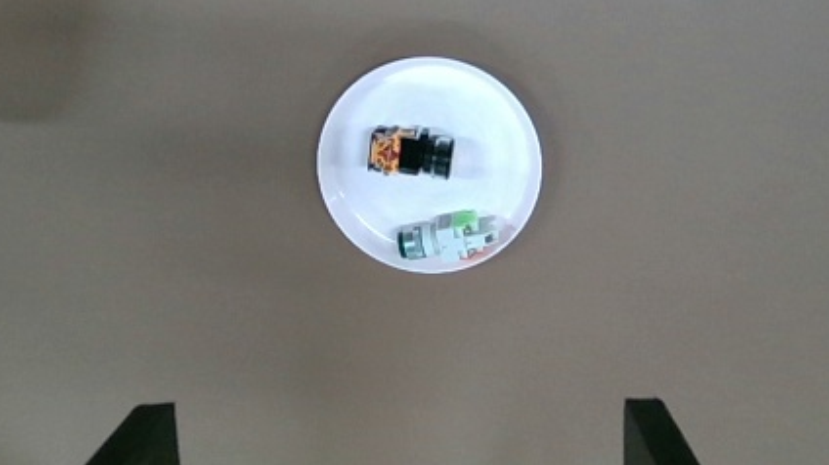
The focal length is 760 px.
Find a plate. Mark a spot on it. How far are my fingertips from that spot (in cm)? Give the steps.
Where the fingertips would meet: pixel (400, 415), depth ≈ 16.4 cm
Plate: pixel (442, 96), depth ≈ 61.6 cm
Forward = object depth - fingertip depth = 61.6 - 16.4 = 45.2 cm
Right of the fingertips ≈ 0.5 cm
Down from the fingertips ≈ -9.5 cm
Distance = sqrt(forward^2 + right^2 + down^2) = sqrt(45.2^2 + 0.5^2 + (-9.5)^2) = 46.2 cm
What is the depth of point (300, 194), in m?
0.650
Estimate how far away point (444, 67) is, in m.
0.607
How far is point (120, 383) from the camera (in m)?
0.706
